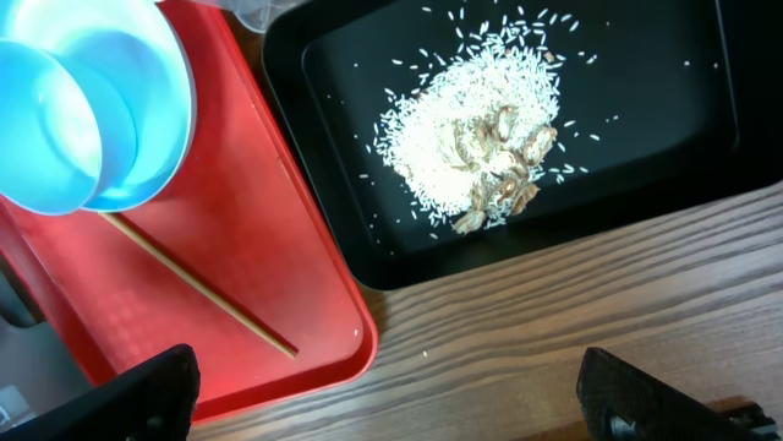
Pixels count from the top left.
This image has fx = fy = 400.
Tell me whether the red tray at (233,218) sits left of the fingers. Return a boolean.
True
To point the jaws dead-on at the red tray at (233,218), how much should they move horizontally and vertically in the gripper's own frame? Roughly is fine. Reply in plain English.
The gripper should go 127 mm to the left and 62 mm down.
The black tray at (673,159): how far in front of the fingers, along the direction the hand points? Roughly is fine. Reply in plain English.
About 176 mm along the axis.
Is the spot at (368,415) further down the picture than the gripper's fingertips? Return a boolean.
True.
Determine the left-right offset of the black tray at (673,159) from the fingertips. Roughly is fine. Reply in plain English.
183 mm to the right, approximately.
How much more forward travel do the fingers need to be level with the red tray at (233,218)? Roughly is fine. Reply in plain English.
Close to 220 mm.
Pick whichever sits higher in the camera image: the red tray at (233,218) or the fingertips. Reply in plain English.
In the camera image, the red tray at (233,218) appears higher than the fingertips.
